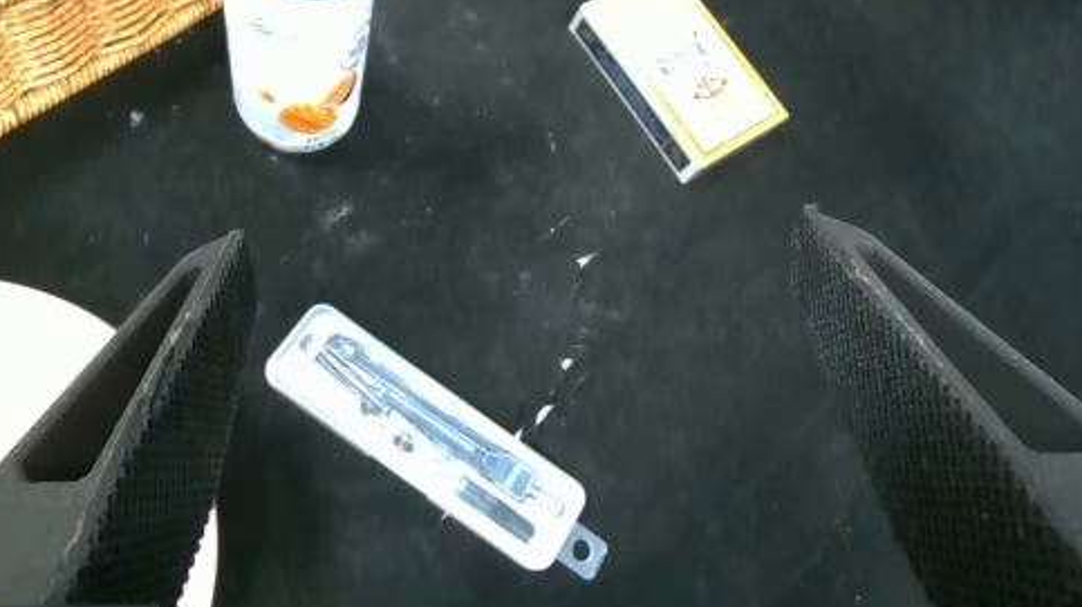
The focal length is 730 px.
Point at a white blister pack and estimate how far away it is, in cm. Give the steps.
Position in the image: (346, 377)
Endpoints: (287, 337), (601, 561)
Span in pixels = sqrt((601 - 287)^2 + (561 - 337)^2) = 386 px
Physical span: about 14.4 cm
Depth = focal length * physical span / span in pixels = 730 * 14.4 / 386 = 27.2 cm
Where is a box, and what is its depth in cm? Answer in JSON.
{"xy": [697, 97], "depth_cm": 33.8}
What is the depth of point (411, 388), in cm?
27.0
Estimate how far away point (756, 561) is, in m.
0.286
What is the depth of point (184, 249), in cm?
27.8
